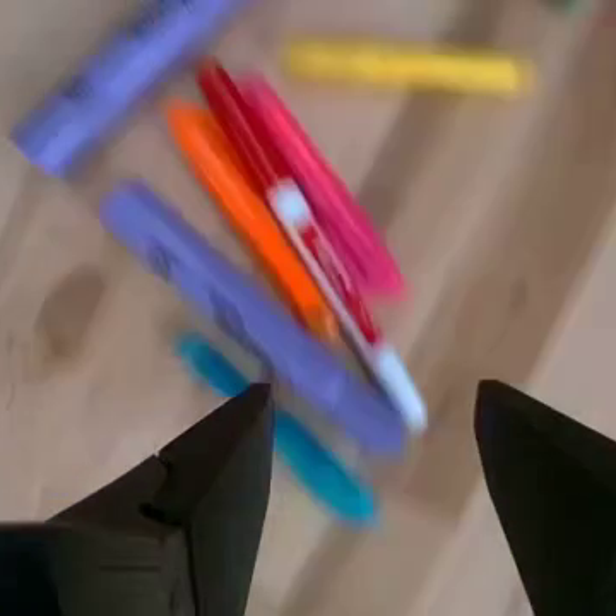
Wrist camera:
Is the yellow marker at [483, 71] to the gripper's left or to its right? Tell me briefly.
right
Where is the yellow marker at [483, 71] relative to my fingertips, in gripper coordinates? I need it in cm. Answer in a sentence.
Move 4.2 centimeters right, 6.5 centimeters up and 11.1 centimeters forward.
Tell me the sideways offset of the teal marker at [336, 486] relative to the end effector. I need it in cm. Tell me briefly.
Around 0.8 centimeters left.
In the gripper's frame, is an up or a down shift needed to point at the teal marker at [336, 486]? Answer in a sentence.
In the tool frame, the vertical direction toward the teal marker at [336, 486] is down.
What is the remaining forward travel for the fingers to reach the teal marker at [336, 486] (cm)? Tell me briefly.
5.6 centimeters or so.
